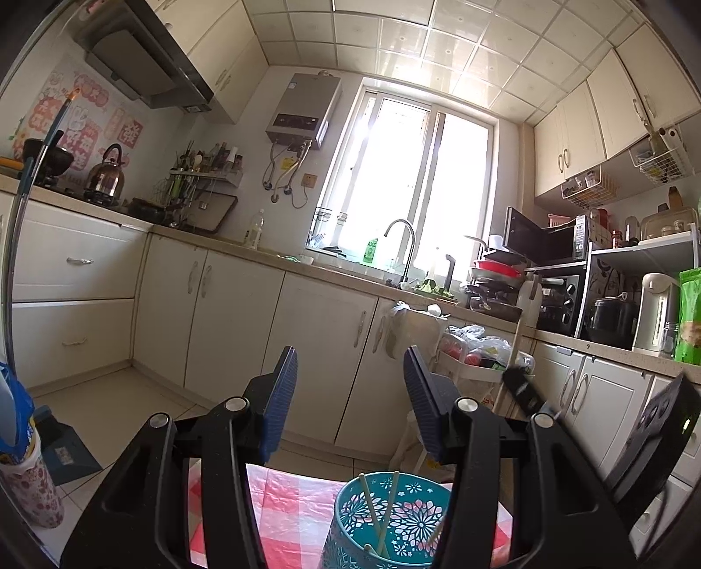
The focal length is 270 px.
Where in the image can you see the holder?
(340,539)

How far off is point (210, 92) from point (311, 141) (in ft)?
2.342

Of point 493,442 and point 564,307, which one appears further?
point 564,307

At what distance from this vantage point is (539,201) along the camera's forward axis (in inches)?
57.50

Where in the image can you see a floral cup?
(26, 482)

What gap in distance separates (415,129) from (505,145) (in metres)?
0.703

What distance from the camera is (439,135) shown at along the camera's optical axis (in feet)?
5.633

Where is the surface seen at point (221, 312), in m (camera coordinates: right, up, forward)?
(-0.537, -0.118, 1.044)

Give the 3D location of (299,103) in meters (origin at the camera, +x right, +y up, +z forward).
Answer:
(-0.317, 1.165, 1.440)

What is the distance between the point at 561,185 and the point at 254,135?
6.674 feet

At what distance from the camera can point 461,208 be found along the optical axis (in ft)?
5.570

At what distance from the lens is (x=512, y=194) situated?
1572 mm

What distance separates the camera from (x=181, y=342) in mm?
1047

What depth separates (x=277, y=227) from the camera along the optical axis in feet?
5.228

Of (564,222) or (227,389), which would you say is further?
(564,222)

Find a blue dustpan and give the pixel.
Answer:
(61,447)

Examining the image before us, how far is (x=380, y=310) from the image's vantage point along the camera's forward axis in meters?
1.027

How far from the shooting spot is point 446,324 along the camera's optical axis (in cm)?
87.3

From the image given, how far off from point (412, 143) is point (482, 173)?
22.13 inches

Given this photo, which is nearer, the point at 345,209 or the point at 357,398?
the point at 357,398
